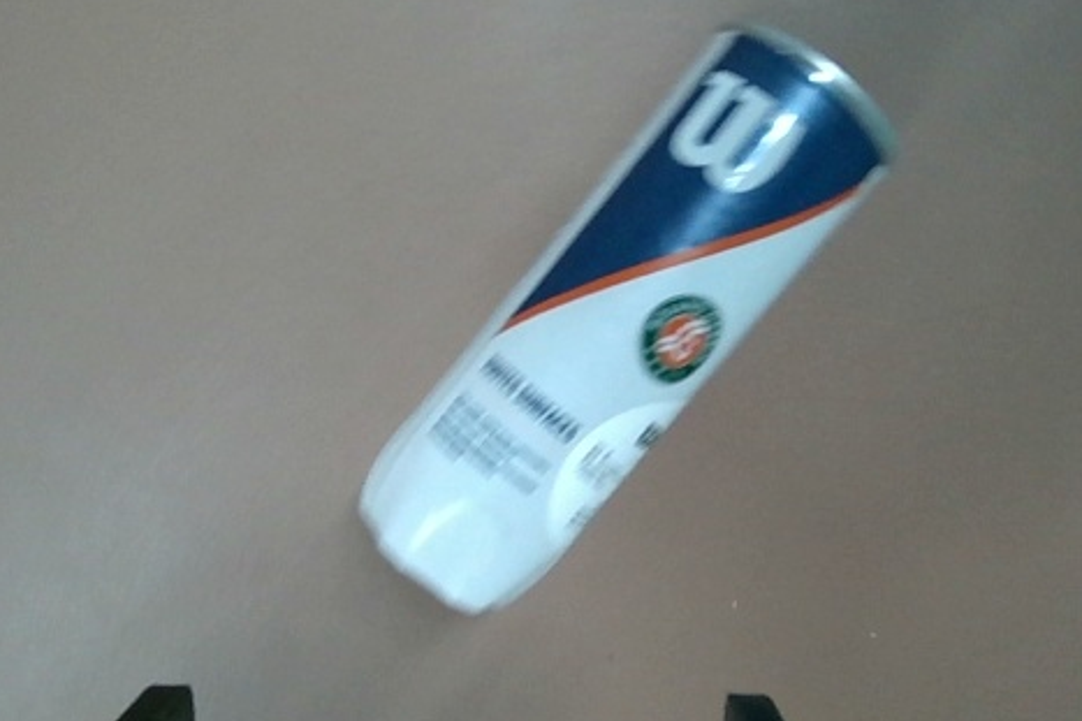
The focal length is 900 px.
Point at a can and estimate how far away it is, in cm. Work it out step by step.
Pixel: (770, 142)
Opposite edges: (415, 580), (832, 64)
Span in pixels = √((832 − 415)² + (580 − 64)²) = 663 px
Real span ≈ 21.1 cm
Distance = focal length × real span / span in pixels = 900 × 21.1 / 663 = 28.6 cm
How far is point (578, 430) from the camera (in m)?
0.289
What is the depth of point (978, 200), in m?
0.355
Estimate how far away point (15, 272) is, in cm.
34.3
